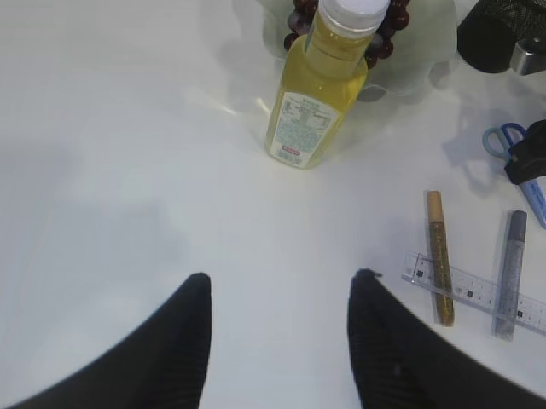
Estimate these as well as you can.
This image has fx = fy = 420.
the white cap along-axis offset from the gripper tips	165 millimeters
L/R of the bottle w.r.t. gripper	right
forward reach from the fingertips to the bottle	200 millimeters
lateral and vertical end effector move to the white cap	right 43 millimeters and up 78 millimeters
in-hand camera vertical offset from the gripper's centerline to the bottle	up 45 millimeters
